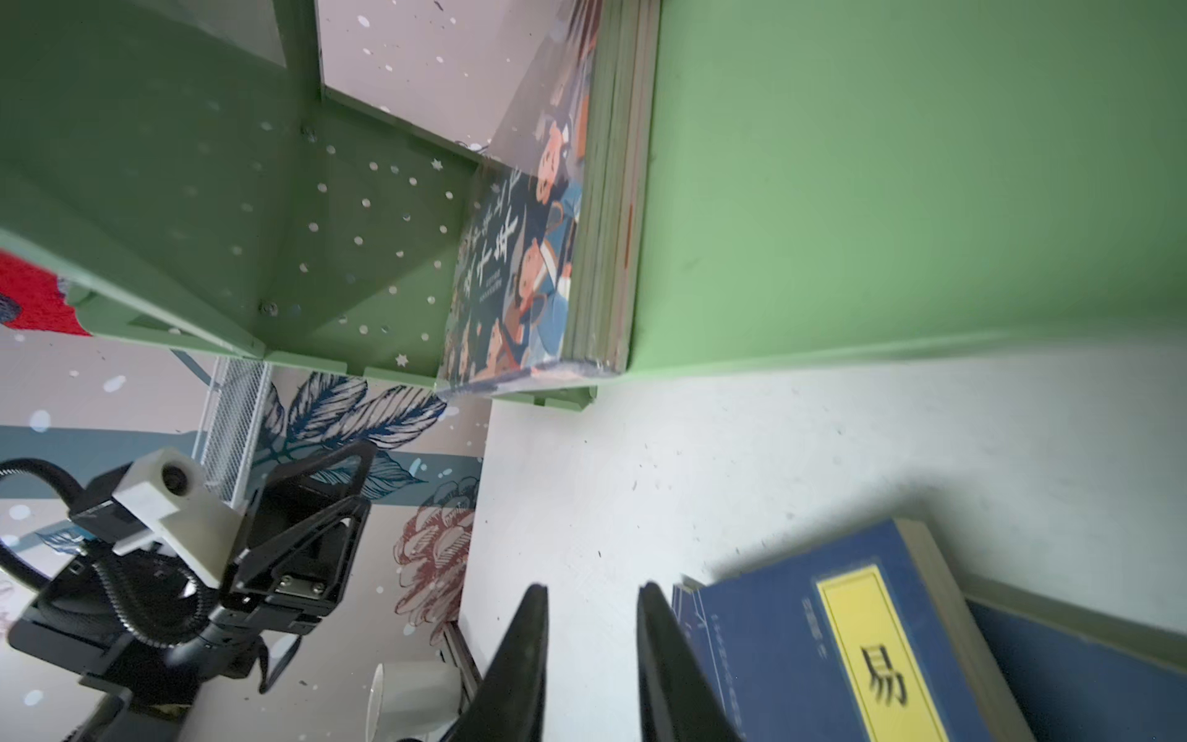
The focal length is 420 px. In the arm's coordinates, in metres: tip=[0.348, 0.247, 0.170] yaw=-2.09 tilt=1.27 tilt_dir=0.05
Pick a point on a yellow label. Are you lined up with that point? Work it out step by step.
Yellow label: at (900, 717)
Where the gripper would land if lowered straight down: (891, 596)
Gap right in the picture ≈ -0.009 m (as if seen from straight overhead; perspective puts the point's pixel right of the landing spot)
Gap up in the picture ≈ -0.035 m
Picture right, in the arm's axes = (cos(yaw), sin(yaw)) = (cos(-2.09), sin(-2.09)) = (-0.496, -0.868)
Picture up, in the arm's axes = (-sin(yaw), cos(yaw)) = (0.868, -0.496)
Move = gap right × picture right + gap up × picture up = -0.009 × (-0.496, -0.868) + (-0.035) × (0.868, -0.496) = (-0.026, 0.025) m
Target = tip + move = (0.348, 0.247) + (-0.026, 0.025) = (0.322, 0.272) m
Distance to move = √((-0.026)² + 0.025²) = 0.036 m
Lined up (within 0.02 m)? 0.036 ≥ 0.02, so no
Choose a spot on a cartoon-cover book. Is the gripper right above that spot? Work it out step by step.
Cartoon-cover book: at (509, 310)
Where the gripper would land if lowered straight down: (891, 596)
Gap right in the picture ≈ -0.062 m
Gap up in the picture ≈ 0.109 m
Picture right, in the arm's axes = (cos(yaw), sin(yaw)) = (cos(-2.09), sin(-2.09)) = (-0.496, -0.868)
Picture up, in the arm's axes = (-sin(yaw), cos(yaw)) = (0.868, -0.496)
Move = gap right × picture right + gap up × picture up = -0.062 × (-0.496, -0.868) + 0.109 × (0.868, -0.496) = (0.125, 0.000) m
Target = tip + move = (0.348, 0.247) + (0.125, 0.000) = (0.473, 0.247) m
Distance to move = √(0.125² + 0.000²) = 0.125 m
Lined up (within 0.02 m)? 0.125 ≥ 0.02, so no
